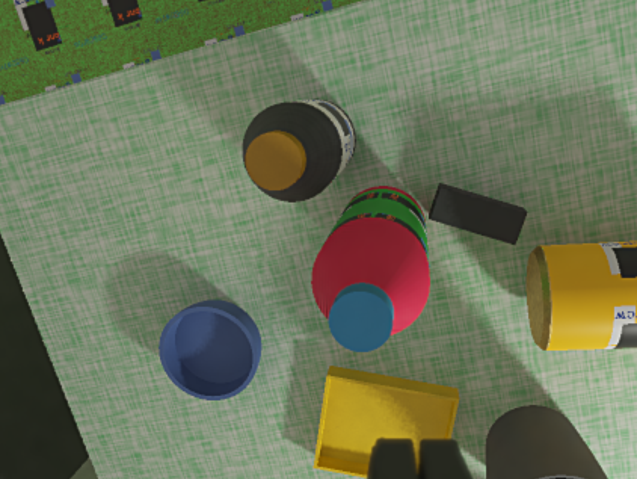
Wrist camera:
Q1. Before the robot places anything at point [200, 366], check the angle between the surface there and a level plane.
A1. 1°

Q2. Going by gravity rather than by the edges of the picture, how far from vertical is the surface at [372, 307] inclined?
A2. 90°

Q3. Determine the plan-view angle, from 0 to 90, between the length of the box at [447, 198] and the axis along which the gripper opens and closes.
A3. 15°

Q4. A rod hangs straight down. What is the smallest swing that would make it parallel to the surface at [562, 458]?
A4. 2°

